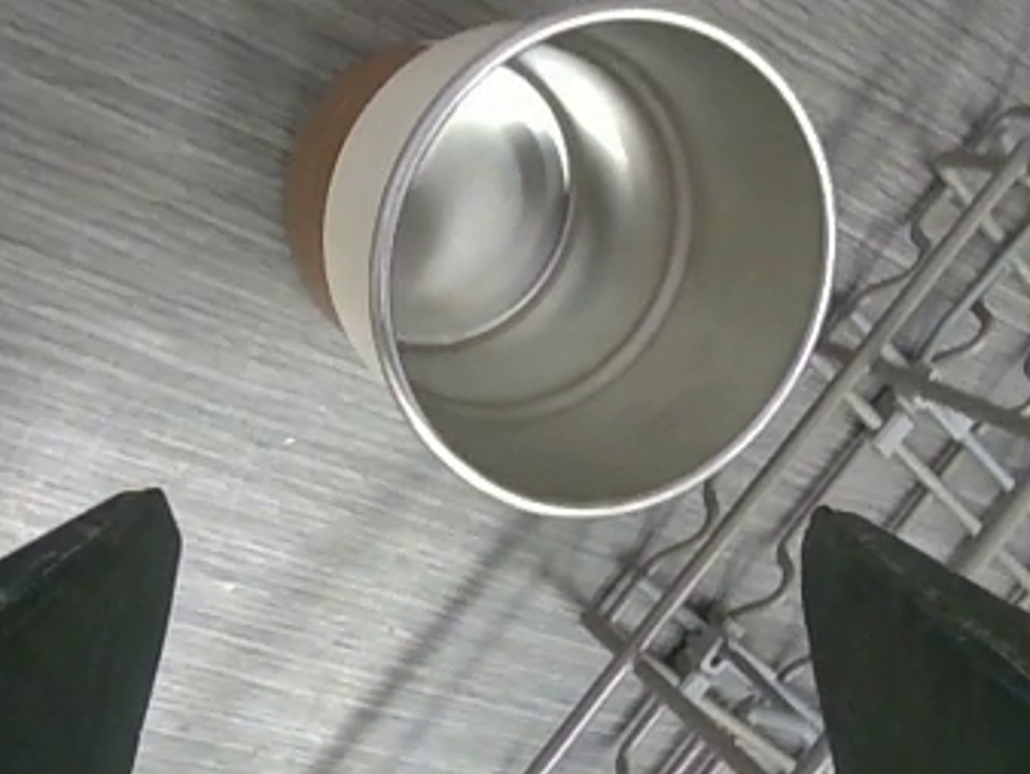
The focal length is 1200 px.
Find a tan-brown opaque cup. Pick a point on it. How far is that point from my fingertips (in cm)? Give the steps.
Where the fingertips would meet: at (485, 521), depth ≈ 14.9 cm
Tan-brown opaque cup: at (559, 220), depth ≈ 26.2 cm
Ahead = object depth − fingertip depth = 26.2 − 14.9 = 11.3 cm
Right of the fingertips ≈ 1.4 cm
Down from the fingertips ≈ -5.3 cm
Total distance = √(ahead² + right² + down²) = √(11.3² + 1.4² + (-5.3)²) = 12.6 cm
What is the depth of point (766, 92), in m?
0.181
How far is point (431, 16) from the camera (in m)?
0.239
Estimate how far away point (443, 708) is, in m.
0.286
